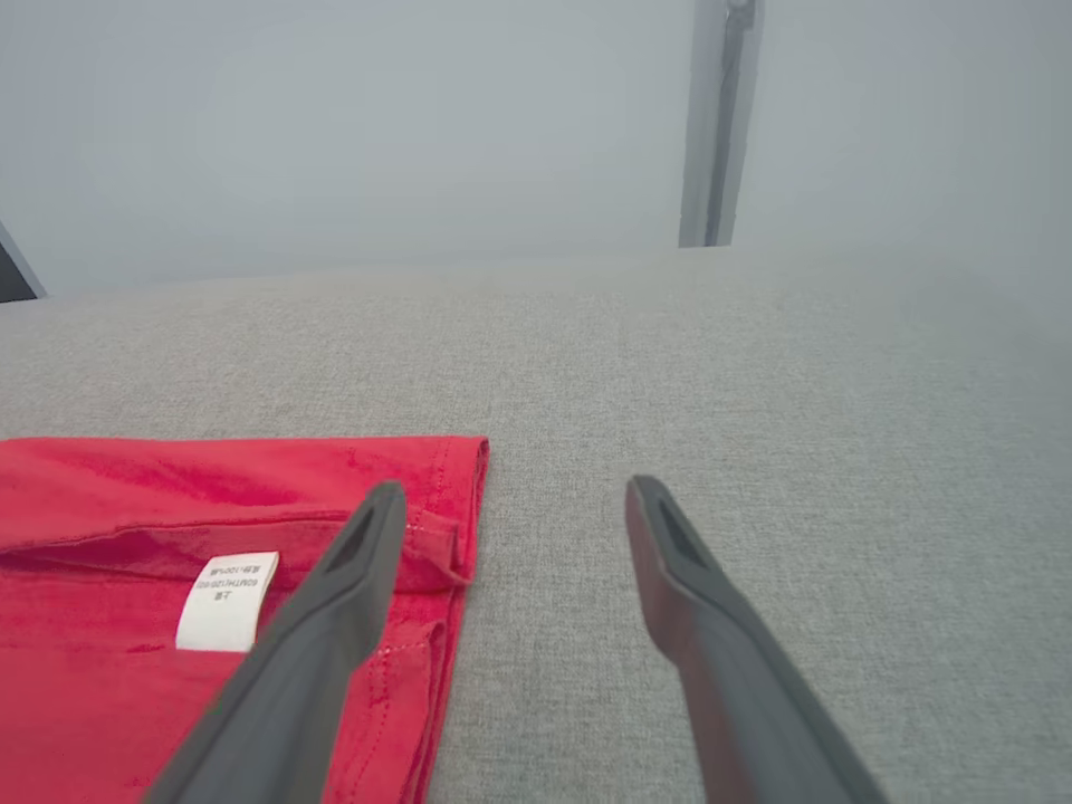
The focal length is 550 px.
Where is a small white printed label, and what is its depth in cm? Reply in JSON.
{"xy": [218, 615], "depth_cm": 16.6}
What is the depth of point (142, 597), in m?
0.186
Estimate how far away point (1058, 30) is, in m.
0.510
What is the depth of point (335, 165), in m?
0.671
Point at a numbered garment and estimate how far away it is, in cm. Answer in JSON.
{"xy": [3, 556], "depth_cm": 20.2}
